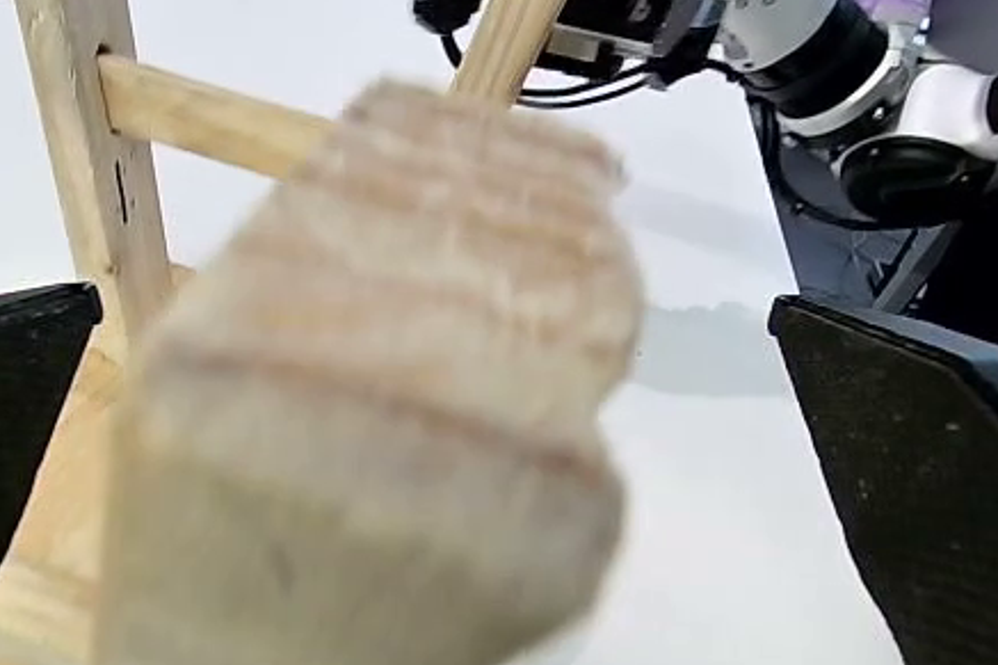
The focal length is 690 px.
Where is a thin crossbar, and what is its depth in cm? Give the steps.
Pixel: (213, 117)
Opposite edges: (199, 155), (219, 87)
Span in pixels = sqrt((219 - 199)^2 + (155 - 87)^2) = 71 px
True span ≈ 2.3 cm
Distance from the camera = focal length * true span / span in pixels = 690 * 2.3 / 71 = 22.4 cm
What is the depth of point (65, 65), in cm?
22.1
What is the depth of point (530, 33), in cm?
21.2
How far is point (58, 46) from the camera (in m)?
0.218
